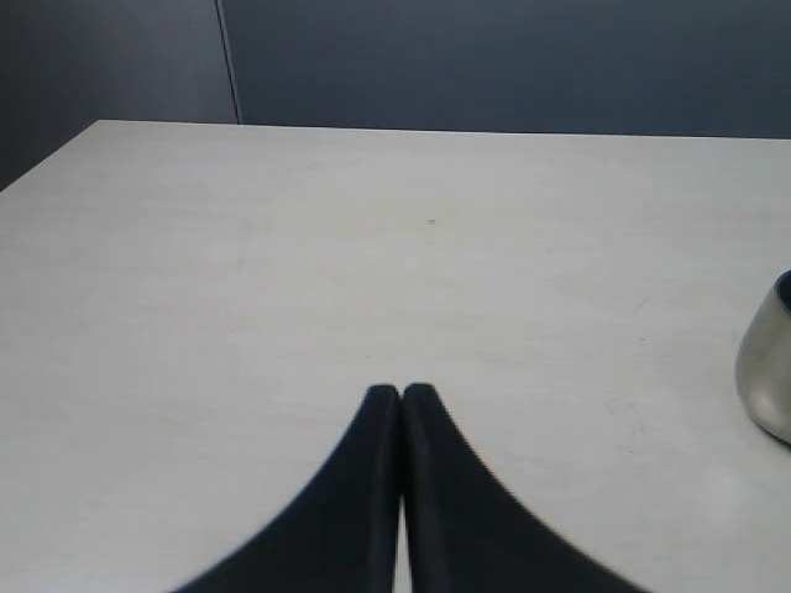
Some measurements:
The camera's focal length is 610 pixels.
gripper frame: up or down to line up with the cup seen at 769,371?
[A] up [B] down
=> [B] down
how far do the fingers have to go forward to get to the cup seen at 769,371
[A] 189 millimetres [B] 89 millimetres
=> [A] 189 millimetres
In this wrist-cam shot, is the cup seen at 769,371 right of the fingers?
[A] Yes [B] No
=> [A] Yes
